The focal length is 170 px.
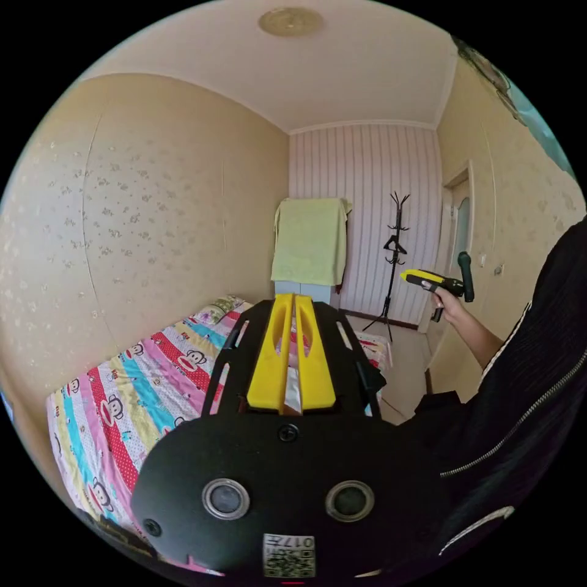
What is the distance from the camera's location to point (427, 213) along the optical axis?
2250 mm

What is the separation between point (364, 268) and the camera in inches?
126.76

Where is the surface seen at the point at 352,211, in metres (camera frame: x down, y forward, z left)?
(-1.635, 2.867, -1.044)

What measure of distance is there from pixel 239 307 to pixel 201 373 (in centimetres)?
112.2

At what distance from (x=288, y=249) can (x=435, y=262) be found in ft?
9.166

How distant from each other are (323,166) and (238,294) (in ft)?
9.469

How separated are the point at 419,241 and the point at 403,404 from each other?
2656 millimetres

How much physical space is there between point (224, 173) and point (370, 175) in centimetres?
245.3

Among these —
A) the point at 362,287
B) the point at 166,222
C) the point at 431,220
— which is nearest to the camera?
the point at 166,222

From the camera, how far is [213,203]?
1962mm

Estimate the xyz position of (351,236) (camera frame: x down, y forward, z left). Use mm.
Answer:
(-1203, 3077, -1052)

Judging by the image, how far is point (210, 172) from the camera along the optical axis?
69.40 inches

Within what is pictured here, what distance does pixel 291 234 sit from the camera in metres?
3.085

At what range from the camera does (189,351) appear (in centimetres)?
143.2

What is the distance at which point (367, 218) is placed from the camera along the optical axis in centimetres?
280.9

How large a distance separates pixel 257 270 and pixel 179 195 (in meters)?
1.792

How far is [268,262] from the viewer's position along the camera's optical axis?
10.878 feet

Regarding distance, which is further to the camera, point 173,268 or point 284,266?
point 284,266

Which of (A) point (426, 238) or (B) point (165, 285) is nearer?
(B) point (165, 285)

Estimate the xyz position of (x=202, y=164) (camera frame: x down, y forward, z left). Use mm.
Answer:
(-1747, 1615, 1225)

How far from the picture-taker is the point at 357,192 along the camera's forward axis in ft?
8.816

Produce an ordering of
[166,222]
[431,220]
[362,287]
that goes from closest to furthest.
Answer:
[166,222] → [431,220] → [362,287]

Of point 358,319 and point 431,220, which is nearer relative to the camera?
point 431,220
